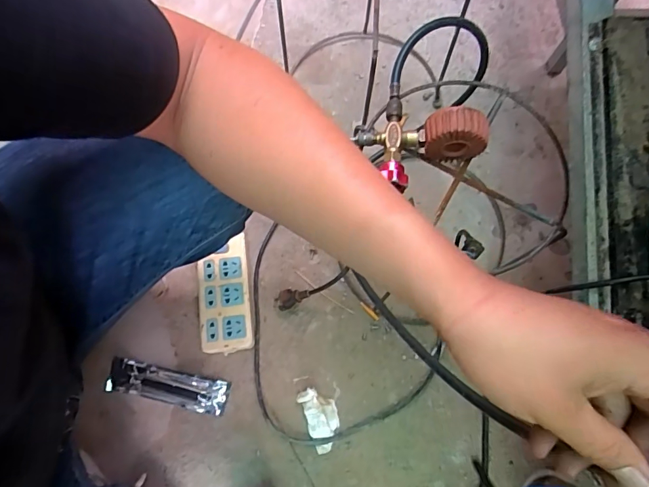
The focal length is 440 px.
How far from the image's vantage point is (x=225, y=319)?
65.0 cm

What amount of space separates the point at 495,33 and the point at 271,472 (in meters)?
0.845

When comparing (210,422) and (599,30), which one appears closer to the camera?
(599,30)

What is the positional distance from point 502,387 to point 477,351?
2.2 centimetres

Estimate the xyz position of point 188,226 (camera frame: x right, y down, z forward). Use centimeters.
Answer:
(-12.2, -1.5, 39.2)

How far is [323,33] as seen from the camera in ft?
2.694

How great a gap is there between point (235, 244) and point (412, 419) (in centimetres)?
37.2

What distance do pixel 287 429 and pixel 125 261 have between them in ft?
1.224

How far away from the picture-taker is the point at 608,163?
0.390m

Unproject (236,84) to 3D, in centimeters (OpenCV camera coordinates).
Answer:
(-5.6, -10.0, 27.6)

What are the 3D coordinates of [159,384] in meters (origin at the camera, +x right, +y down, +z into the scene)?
(-0.241, 0.206, 0.639)

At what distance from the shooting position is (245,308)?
25.82 inches

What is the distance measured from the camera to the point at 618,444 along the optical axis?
0.216m

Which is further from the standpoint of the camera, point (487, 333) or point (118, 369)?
point (118, 369)

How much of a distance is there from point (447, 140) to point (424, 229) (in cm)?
22.6

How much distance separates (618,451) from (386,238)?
15.6 centimetres

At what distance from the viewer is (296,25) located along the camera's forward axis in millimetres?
833

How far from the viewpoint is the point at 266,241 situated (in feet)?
2.370

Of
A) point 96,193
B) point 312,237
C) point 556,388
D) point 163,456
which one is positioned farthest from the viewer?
point 163,456

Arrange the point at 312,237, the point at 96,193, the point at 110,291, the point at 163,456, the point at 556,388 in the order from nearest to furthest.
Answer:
the point at 556,388, the point at 312,237, the point at 96,193, the point at 110,291, the point at 163,456

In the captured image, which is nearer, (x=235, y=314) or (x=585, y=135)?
(x=585, y=135)

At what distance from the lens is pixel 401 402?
64.7cm

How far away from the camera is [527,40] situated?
2.693 ft
